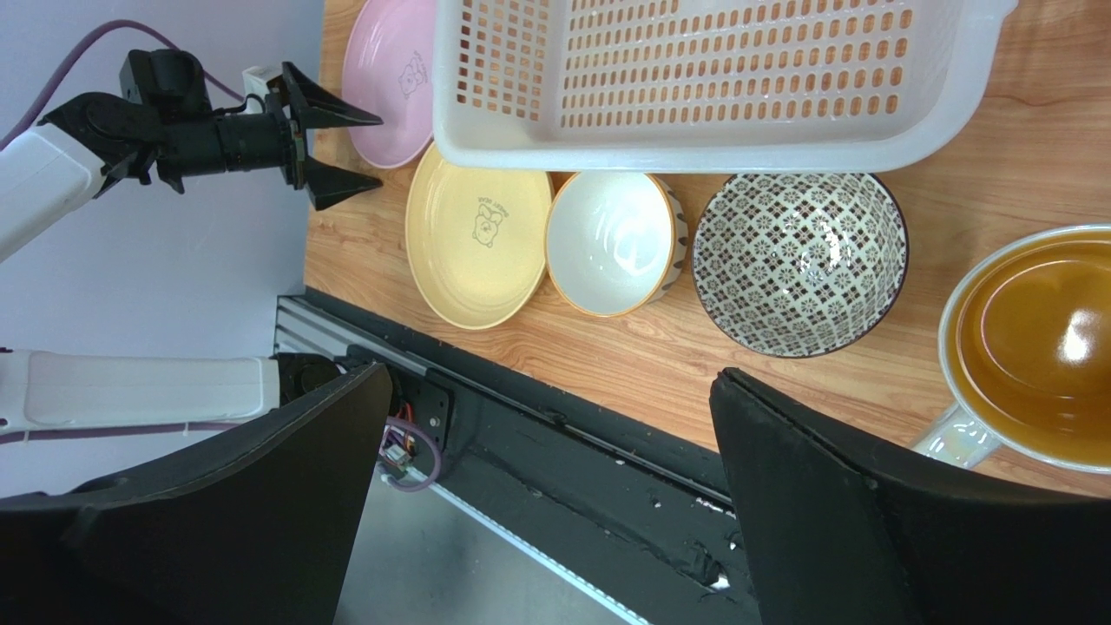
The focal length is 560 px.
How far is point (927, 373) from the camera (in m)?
0.325
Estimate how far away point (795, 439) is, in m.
0.097
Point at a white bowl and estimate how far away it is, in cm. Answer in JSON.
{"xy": [614, 250], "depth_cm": 42.2}
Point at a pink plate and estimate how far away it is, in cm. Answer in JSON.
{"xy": [387, 62], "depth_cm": 63.7}
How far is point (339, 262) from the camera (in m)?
0.731
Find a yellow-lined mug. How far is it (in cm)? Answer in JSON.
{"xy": [1024, 335], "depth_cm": 28.9}
